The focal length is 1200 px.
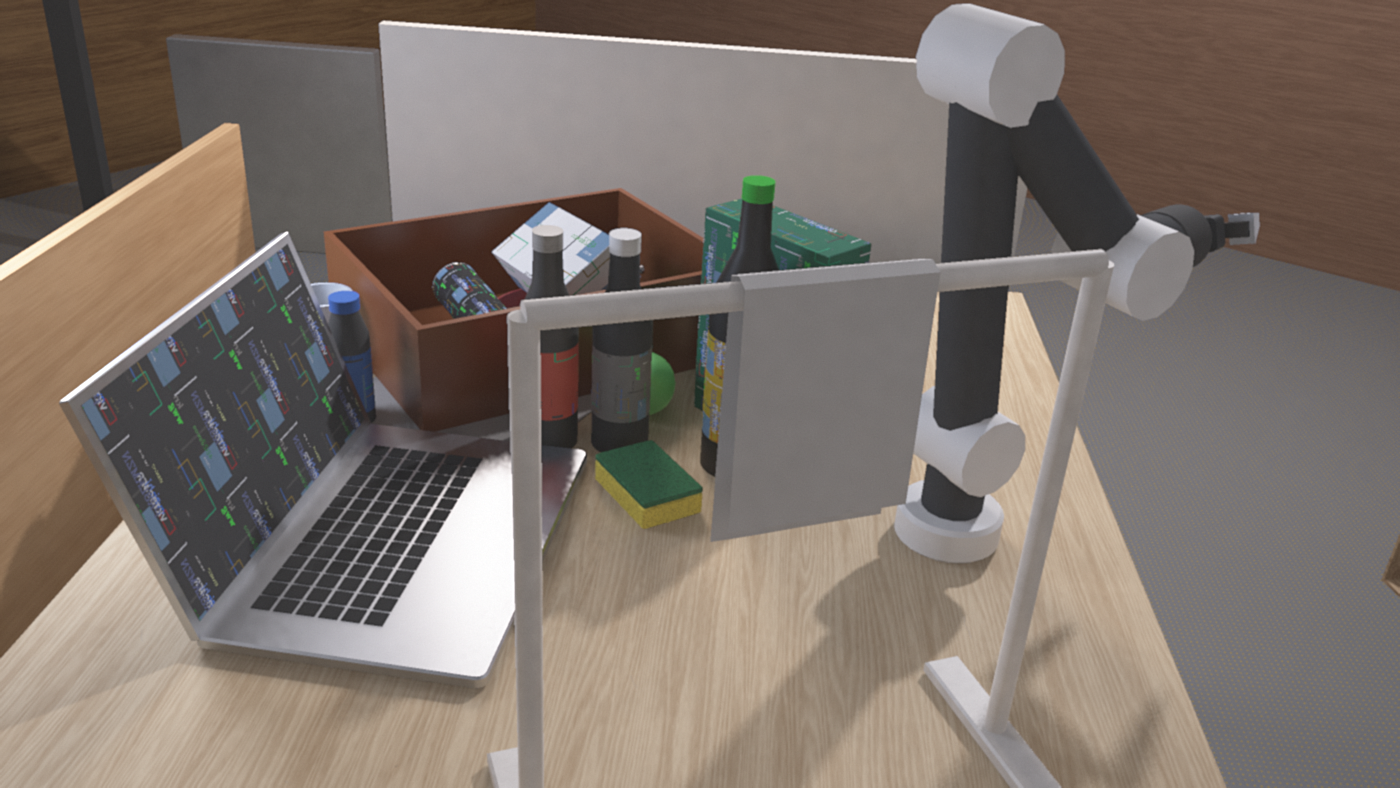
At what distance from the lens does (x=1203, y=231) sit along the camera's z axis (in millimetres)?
1034

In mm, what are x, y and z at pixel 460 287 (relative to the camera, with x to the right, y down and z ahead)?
(-269, -120, 1347)

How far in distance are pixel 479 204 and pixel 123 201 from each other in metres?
0.558

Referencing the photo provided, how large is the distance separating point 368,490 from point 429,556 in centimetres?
12.4

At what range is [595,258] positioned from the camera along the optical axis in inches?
52.23

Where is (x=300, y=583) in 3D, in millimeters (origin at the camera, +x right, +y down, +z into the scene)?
(-333, 158, 999)

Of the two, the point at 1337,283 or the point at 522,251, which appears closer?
the point at 522,251

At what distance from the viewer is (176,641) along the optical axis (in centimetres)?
94.8

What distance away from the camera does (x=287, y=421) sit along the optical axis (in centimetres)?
109.5

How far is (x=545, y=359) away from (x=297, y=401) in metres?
0.234

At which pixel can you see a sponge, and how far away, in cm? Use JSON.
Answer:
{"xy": [648, 484], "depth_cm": 113.4}

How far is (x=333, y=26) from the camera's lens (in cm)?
452.5

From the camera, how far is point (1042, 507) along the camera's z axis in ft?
2.614

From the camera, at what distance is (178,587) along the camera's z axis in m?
0.921

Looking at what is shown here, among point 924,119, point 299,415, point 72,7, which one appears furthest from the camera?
point 72,7

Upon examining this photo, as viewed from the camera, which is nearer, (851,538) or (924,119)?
(851,538)

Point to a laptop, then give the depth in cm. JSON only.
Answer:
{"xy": [305, 491], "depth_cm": 110.4}

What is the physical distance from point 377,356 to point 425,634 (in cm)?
46.6

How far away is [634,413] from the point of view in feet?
3.978
